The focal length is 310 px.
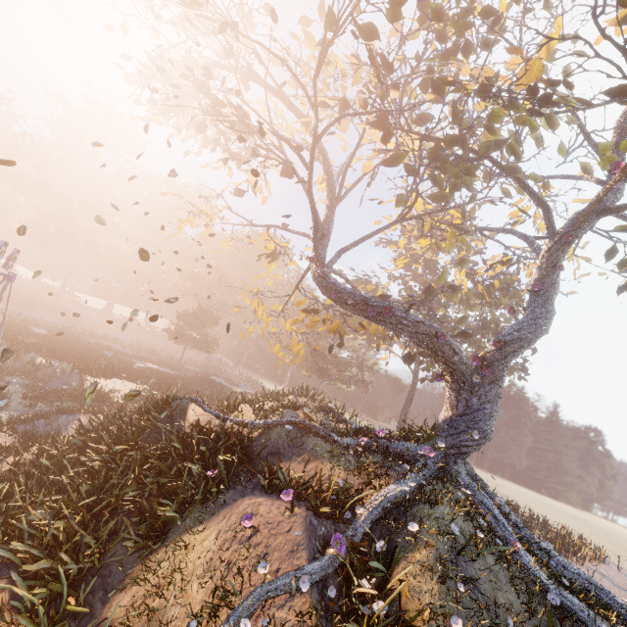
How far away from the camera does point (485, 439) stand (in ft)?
35.8

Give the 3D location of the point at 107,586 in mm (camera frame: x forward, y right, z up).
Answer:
(6773, -4456, -5895)

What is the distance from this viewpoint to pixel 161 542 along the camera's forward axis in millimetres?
7312

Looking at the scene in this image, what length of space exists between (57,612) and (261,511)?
413 cm

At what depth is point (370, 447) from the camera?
37.4ft

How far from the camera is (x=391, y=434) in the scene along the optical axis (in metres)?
13.3

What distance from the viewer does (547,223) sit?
12.5 meters

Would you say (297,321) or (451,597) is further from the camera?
(297,321)

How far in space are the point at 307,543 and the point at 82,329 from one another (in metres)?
46.3

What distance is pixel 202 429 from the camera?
10227 mm

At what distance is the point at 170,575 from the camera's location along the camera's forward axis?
21.4 ft

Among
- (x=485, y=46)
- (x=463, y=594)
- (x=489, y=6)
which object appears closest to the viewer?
(x=463, y=594)

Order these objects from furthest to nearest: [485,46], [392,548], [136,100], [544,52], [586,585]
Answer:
[136,100] > [544,52] > [485,46] > [586,585] > [392,548]

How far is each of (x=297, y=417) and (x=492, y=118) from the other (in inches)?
428

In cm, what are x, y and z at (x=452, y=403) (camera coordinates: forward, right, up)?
(1204, 532, -344)

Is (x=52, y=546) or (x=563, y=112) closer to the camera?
(x=52, y=546)

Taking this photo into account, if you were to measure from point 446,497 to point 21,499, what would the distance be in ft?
40.2

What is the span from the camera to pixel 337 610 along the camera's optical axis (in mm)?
6266

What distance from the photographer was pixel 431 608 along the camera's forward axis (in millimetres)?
5906

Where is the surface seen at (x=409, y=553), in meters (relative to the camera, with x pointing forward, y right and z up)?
(7.24, 2.23, -5.53)

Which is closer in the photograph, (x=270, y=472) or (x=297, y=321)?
(x=270, y=472)

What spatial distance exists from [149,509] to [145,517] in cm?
42

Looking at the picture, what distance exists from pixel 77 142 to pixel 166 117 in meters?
58.5
